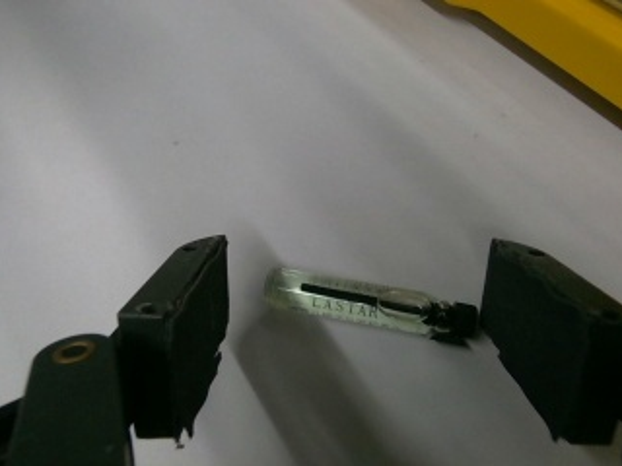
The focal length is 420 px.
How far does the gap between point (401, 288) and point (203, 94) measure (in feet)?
0.325

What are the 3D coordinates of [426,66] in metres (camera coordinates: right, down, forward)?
(0.040, -0.057, 0.144)

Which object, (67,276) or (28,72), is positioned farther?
(28,72)

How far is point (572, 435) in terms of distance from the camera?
66 mm

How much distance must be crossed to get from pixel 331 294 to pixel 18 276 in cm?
10.0

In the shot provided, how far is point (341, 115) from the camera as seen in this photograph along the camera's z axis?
0.140 meters

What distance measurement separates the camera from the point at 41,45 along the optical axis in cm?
17.7

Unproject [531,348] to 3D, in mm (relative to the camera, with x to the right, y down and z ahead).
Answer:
(39, 21, 75)

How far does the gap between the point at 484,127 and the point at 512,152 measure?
1.2 cm

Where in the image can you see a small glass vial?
[370,303]

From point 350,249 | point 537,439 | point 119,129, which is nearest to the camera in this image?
point 537,439

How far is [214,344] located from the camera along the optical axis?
8.3 cm

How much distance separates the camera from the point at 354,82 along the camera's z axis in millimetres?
145

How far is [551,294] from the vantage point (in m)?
0.069

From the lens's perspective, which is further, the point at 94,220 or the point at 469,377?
the point at 94,220

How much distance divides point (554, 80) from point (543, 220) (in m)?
0.051

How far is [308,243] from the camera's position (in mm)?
123

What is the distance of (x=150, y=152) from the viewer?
0.476 feet
